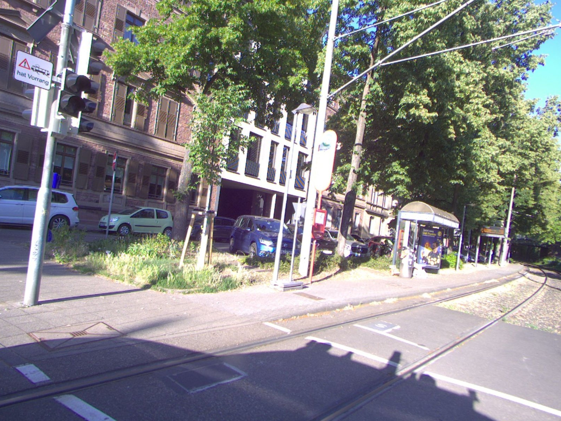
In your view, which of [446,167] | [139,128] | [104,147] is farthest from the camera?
[139,128]

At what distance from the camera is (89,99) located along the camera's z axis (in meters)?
4.63

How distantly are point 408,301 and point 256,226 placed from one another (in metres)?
5.79

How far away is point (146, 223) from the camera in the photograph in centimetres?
1640

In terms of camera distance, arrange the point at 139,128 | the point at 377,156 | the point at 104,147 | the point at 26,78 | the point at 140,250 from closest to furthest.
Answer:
the point at 26,78
the point at 140,250
the point at 377,156
the point at 104,147
the point at 139,128

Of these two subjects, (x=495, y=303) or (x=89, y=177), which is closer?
(x=495, y=303)

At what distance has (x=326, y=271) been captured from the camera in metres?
11.4

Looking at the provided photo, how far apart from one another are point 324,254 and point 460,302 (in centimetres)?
442

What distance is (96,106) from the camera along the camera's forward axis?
4.66 metres

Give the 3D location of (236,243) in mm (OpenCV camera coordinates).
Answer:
(-1857, 1330, 14270)

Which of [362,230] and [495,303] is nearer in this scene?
[495,303]

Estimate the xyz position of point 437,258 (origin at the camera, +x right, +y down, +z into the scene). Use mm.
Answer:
(7484, 2226, 16910)

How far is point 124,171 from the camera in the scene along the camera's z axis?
1953cm

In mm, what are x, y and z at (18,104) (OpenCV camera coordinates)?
(-11911, -4659, 15256)

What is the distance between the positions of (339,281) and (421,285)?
3544 millimetres

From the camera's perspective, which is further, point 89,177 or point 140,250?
point 89,177

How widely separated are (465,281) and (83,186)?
1912cm

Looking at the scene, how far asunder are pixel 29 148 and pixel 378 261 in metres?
17.4

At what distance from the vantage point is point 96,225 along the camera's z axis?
57.5ft

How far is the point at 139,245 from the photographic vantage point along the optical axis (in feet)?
28.9

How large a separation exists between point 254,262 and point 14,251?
593 cm

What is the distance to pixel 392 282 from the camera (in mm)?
11597

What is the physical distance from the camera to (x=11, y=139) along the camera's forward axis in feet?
50.0
